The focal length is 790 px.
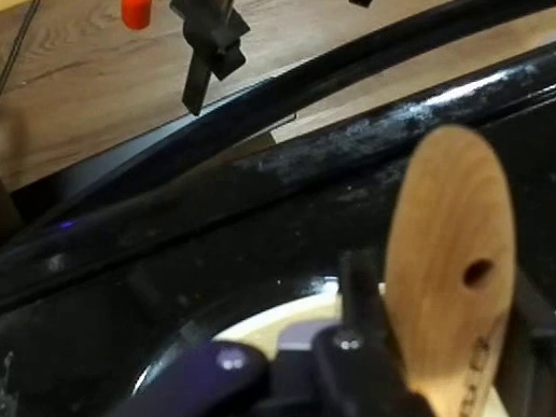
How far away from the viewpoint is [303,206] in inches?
14.49

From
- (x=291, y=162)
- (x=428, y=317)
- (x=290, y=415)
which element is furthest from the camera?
(x=291, y=162)

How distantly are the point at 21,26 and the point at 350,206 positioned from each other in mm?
1053

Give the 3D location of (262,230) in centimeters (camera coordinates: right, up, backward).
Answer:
(-0.7, -1.0, -36.1)

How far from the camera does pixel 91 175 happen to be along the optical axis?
1166mm

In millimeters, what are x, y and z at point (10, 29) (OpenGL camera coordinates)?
(-427, 285, -1280)

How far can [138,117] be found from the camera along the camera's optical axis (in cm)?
128.4

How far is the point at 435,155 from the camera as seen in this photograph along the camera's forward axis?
0.141 m

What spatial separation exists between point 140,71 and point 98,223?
1.002 m

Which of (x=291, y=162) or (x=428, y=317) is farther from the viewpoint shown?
(x=291, y=162)

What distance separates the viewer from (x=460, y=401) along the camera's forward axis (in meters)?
0.153

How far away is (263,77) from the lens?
1329 mm

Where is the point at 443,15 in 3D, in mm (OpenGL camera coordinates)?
(101, 117, -485)

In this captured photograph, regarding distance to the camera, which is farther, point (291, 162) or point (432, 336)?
point (291, 162)

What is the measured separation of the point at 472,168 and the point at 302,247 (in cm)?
22.8

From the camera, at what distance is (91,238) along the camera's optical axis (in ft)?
1.112

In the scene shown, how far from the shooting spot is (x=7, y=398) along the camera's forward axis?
324 millimetres

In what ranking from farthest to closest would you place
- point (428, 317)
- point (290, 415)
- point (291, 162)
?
point (291, 162) > point (428, 317) > point (290, 415)

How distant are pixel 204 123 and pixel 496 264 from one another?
1.016 ft

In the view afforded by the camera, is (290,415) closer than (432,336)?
Yes

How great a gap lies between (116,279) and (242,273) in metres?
0.056

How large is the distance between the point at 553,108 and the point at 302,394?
326 millimetres

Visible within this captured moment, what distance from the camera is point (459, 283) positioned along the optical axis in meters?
0.143
